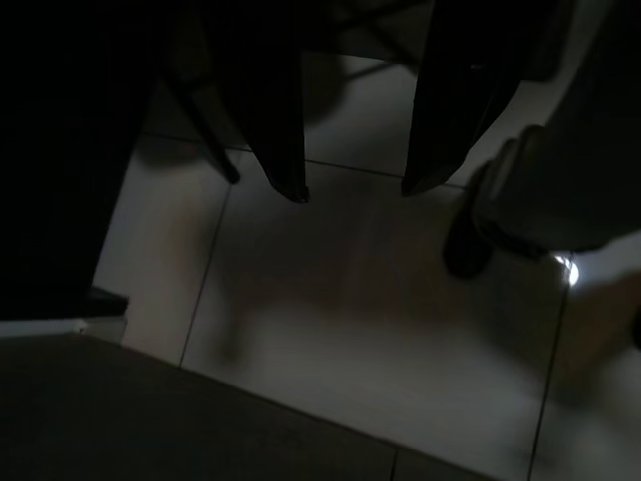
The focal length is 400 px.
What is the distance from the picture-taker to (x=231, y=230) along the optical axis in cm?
70.9

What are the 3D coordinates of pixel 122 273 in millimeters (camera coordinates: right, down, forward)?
(-374, 49, 752)

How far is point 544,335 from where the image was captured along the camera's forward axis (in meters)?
0.558

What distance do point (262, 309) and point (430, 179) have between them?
0.592m

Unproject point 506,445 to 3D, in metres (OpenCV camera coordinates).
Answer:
(0.260, 0.276, 0.549)

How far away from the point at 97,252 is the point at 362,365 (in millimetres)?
534

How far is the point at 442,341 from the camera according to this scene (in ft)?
1.928

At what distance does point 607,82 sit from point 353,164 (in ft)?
1.733

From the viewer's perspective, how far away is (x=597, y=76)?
0.489ft

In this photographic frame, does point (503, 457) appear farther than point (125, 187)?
No

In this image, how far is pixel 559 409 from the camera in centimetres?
54.0

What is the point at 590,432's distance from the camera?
52.7 cm

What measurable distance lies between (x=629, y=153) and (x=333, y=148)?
543 millimetres

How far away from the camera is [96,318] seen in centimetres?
66.2

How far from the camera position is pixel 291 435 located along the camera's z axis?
1.577 ft

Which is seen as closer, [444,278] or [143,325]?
[444,278]

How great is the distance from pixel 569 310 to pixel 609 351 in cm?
7.1

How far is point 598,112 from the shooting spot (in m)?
0.156

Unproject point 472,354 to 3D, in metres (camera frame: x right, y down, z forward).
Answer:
(0.222, 0.155, 0.576)

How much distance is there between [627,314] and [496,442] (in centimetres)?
25.2

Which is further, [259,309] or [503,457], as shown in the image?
[259,309]
